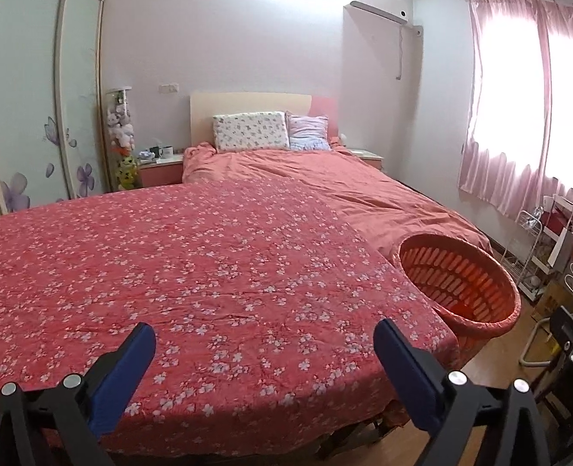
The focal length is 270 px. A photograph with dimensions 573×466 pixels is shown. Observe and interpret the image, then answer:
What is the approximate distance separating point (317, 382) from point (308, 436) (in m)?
0.082

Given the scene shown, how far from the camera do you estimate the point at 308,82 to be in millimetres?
2431

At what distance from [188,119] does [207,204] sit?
83.93 inches

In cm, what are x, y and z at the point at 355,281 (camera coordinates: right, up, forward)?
(9.0, -6.2, 33.4)

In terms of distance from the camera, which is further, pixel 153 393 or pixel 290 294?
pixel 290 294

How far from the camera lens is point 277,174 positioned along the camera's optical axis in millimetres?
1706

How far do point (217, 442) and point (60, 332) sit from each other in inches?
8.10

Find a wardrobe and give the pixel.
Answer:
[8,118]

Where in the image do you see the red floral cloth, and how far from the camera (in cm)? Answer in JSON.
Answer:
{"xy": [163, 269], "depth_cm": 32.4}

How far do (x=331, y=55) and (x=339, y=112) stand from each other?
655 mm

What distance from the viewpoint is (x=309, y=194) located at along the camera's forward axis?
0.614 m

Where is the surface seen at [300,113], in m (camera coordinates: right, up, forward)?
(0.159, 1.189, 2.471)

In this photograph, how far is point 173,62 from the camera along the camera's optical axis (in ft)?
6.345

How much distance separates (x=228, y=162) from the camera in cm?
189.6

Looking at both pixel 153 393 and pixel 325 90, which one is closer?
pixel 153 393

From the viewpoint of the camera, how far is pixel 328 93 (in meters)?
2.547

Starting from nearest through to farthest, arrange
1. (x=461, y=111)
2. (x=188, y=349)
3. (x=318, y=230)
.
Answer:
(x=188, y=349), (x=318, y=230), (x=461, y=111)

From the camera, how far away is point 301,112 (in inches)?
97.09

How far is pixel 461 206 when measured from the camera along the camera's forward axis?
241.3 centimetres
